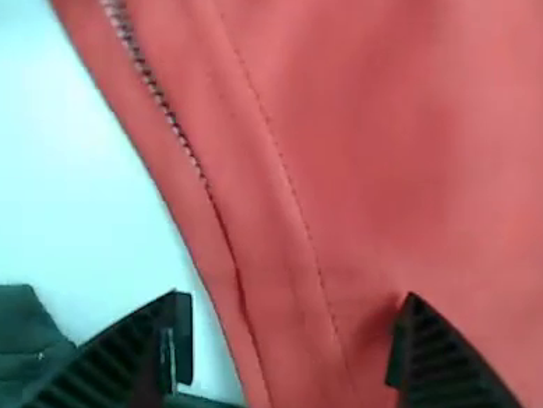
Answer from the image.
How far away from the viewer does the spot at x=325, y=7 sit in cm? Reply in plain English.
Maybe 14.3 centimeters.
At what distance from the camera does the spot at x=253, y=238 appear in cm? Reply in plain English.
Looks like 14.4 centimeters.
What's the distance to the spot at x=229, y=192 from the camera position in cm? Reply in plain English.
14.4 centimeters, roughly.
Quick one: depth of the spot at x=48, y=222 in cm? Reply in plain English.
It's about 15.1 centimeters away.
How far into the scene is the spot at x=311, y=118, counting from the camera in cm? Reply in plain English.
Looks like 14.4 centimeters.
